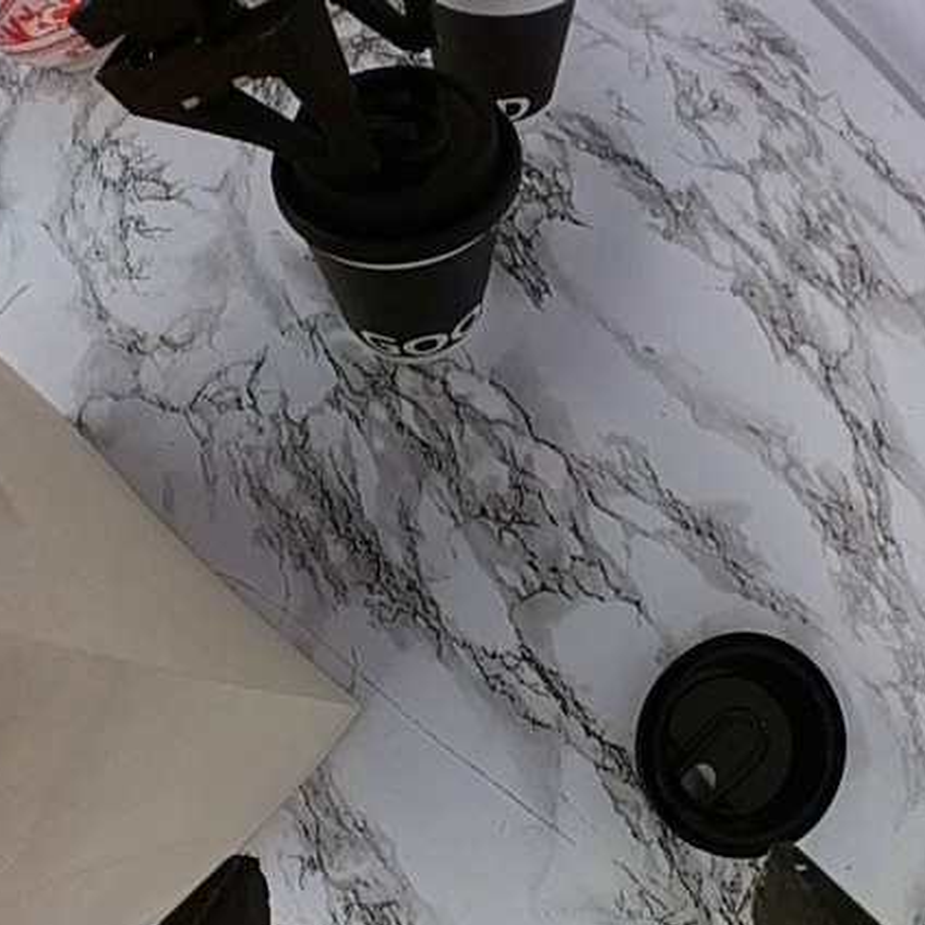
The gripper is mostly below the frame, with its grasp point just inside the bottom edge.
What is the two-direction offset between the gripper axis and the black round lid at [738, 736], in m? right by 0.095 / down by 0.120
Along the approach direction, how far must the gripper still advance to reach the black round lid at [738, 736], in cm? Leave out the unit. 16.0
